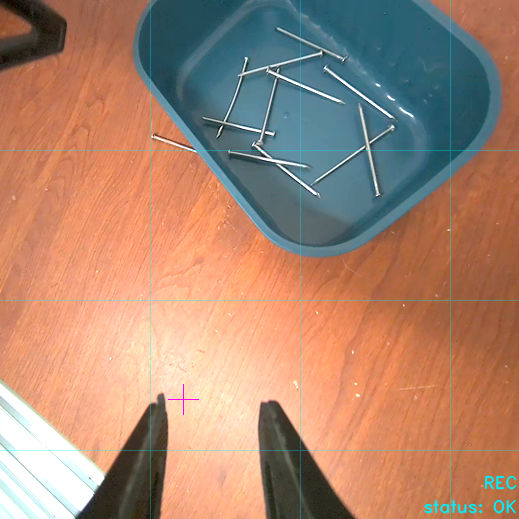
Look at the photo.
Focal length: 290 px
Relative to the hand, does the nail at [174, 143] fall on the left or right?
left

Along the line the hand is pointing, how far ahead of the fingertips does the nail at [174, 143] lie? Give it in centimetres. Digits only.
23.6

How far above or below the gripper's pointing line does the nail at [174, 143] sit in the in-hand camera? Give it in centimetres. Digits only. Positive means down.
-5.2

